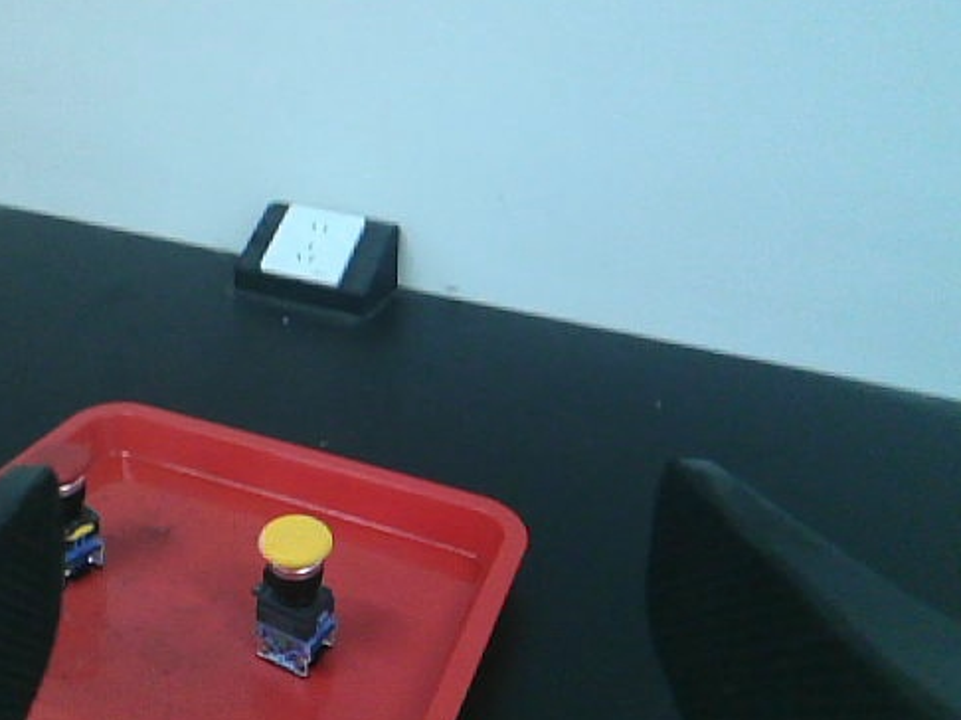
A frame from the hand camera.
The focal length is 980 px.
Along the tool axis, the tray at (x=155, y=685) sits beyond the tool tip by 30.3 cm.
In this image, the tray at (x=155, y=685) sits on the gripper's left.
